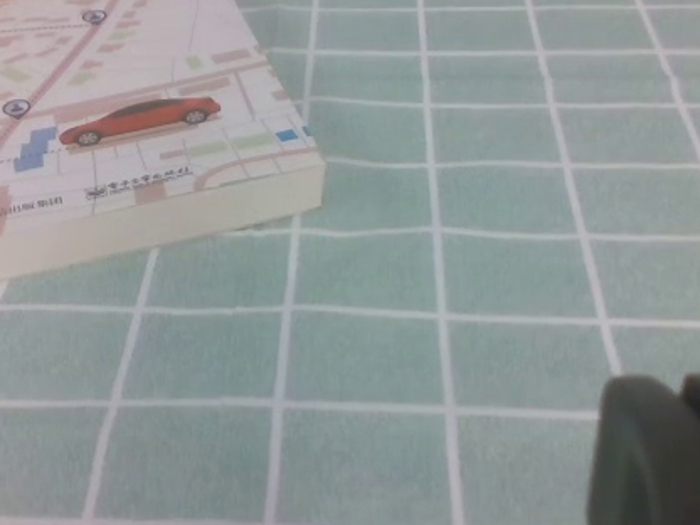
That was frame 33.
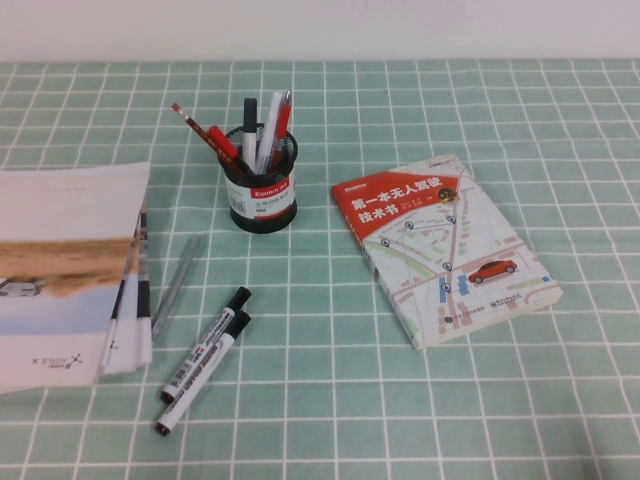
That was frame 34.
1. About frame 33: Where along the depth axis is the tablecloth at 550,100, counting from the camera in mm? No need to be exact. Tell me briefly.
Maybe 402 millimeters.
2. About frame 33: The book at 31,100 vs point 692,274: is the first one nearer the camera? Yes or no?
No
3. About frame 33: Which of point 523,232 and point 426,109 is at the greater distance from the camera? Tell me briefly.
Point 426,109.
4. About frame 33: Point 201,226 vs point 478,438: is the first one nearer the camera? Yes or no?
No
